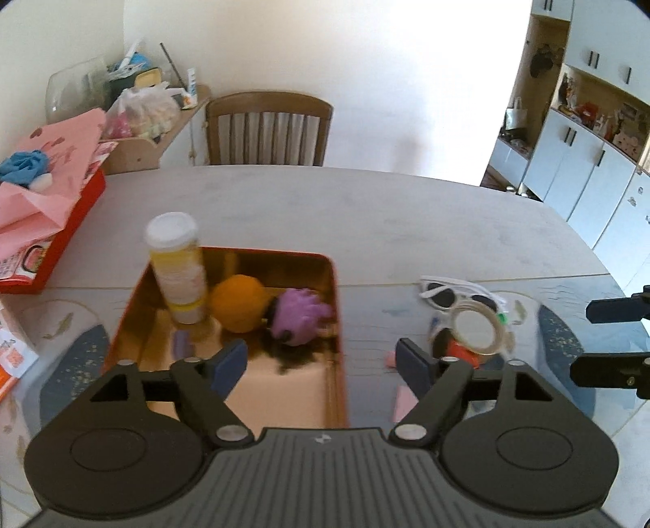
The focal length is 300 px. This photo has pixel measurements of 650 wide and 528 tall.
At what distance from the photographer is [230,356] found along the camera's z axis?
0.12 meters

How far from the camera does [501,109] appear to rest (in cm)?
109.1

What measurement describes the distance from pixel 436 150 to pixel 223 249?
4.086ft

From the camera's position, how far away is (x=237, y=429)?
60mm

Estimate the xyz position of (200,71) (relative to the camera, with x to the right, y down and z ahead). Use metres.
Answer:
(-0.438, -0.721, 0.864)

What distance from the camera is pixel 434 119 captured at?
1126mm

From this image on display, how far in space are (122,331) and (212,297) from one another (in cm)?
8.8

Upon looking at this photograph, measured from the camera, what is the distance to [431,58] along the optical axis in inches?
36.43

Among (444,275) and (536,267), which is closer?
(444,275)

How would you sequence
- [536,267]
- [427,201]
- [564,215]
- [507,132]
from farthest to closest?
[507,132]
[564,215]
[427,201]
[536,267]

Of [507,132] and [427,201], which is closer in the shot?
[427,201]

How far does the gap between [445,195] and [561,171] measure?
2166 mm

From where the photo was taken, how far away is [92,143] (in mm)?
321

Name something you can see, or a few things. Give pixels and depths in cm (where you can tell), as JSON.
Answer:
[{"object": "wooden chair", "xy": [266, 130], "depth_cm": 102.7}, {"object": "orange packet", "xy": [12, 358]}, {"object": "white-capped yellow bottle", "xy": [175, 268], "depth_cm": 22.9}, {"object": "tape roll", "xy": [475, 329], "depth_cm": 30.2}, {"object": "purple spiky toy", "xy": [299, 317], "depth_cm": 25.5}, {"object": "red tin tray", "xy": [339, 325]}]

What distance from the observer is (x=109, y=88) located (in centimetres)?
54.7

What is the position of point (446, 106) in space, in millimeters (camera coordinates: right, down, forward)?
(529, -699, 1083)

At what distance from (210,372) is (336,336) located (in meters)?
0.15

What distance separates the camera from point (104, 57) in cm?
58.6
